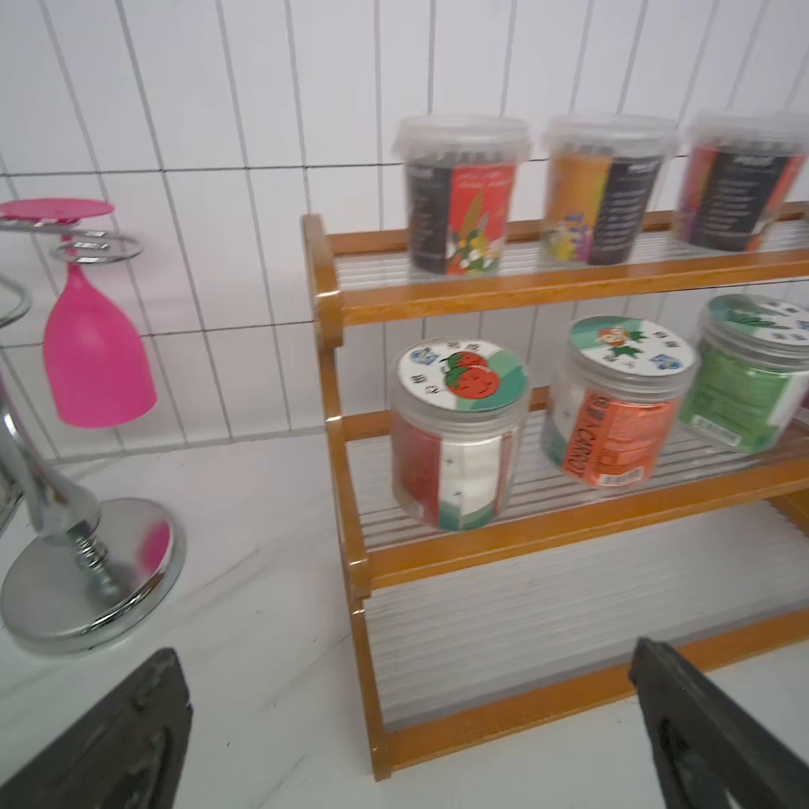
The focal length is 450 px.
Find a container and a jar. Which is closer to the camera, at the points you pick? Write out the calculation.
Container: pixel (461, 153), depth: about 20.5 cm
Jar: pixel (623, 363), depth: about 26.4 cm
Compare the depths: 20.5 < 26.4
Answer: container
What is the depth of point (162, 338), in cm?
52.9
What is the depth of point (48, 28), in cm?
37.4
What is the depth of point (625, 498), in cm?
29.6
